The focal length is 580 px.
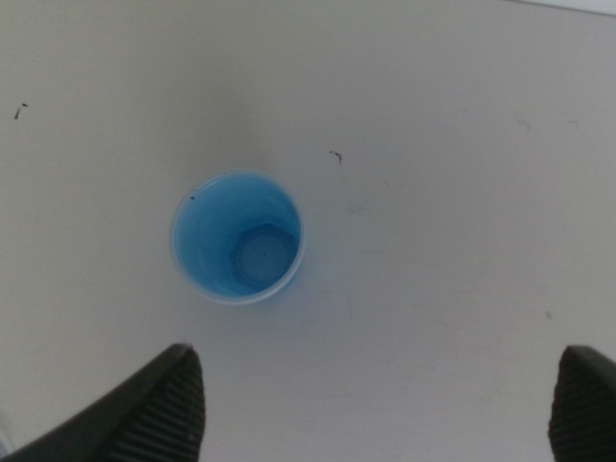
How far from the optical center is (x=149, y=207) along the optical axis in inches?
15.25

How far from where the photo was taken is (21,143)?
15.96 inches

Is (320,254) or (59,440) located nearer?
(59,440)

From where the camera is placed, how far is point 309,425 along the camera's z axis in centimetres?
35.8

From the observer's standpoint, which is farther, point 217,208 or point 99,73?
point 99,73

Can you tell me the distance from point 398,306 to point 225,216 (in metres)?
0.122

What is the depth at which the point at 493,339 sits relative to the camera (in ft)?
1.170

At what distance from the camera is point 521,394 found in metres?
0.347

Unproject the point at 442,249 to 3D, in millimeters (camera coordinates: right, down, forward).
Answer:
(87, 12, 373)

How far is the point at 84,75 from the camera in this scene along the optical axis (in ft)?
1.342

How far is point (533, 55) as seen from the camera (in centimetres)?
39.3

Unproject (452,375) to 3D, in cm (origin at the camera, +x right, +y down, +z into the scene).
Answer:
(8.9, 8.9, 35.5)

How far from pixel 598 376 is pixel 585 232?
11.67 inches

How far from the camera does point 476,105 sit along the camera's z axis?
39.1 cm

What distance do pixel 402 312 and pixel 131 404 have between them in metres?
0.291

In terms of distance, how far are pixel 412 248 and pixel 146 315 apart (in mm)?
175

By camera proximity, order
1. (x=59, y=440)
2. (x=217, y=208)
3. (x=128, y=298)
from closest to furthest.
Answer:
(x=59, y=440)
(x=217, y=208)
(x=128, y=298)

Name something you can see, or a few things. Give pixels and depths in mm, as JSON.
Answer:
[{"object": "cup", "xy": [238, 238], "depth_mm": 382}]
